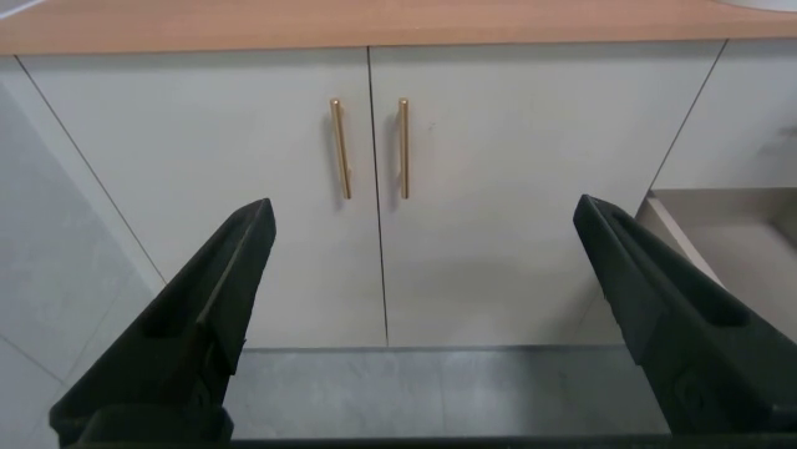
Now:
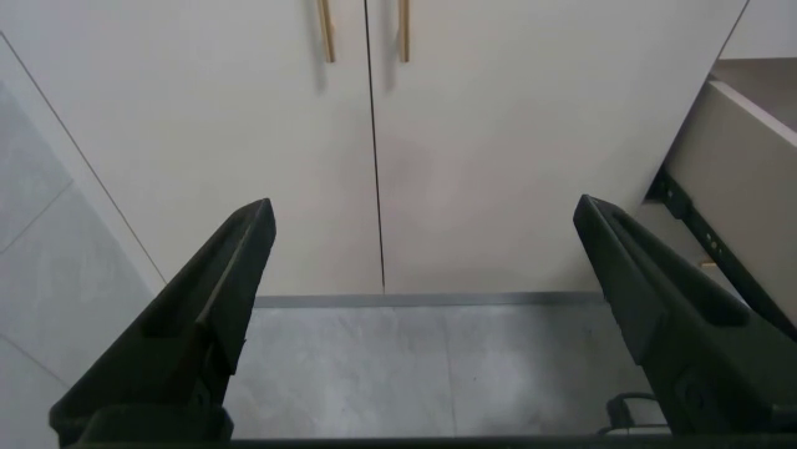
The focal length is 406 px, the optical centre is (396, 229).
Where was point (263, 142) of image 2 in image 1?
[290, 243]
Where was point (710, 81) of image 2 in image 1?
[648, 197]
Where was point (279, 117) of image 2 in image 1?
[304, 227]
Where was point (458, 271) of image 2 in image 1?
[451, 329]
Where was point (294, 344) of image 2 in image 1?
[309, 387]
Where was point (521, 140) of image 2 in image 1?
[500, 240]
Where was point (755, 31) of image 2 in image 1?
[681, 170]
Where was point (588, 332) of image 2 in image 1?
[564, 377]
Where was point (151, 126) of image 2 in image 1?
[201, 233]
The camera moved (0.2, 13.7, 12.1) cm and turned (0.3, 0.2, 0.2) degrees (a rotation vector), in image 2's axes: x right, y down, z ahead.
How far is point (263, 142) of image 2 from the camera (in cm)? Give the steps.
In image 1: (290, 243)
Lens distortion: small
Corrected for the turn = (290, 243) rotated by (-0.3, -0.2, -0.2) degrees = (289, 246)
Disparity in y = 246 - 142 = 104 px
Pixels from centre = 246 - 229 = 17 px
Depth = (focal length * move down - pixels from centre * move ahead) / disparity = (406 * 13.7 - 17 * 12.1) / 104 = (5562.2 - 205.7) / 104 = 5356.5 / 104 = 51.5 cm
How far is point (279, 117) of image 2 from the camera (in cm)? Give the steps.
In image 1: (304, 227)
Lens distortion: small
Corrected for the turn = (304, 227) rotated by (-0.3, -0.2, -0.2) degrees = (303, 229)
Disparity in y = 229 - 117 = 112 px
Pixels from centre = 229 - 229 = 0 px
Depth = (focal length * move down - pixels from centre * move ahead) / disparity = (406 * 13.7 - 0 * 12.1) / 112 = (5562.2 - 0) / 112 = 5562.2 / 112 = 49.7 cm
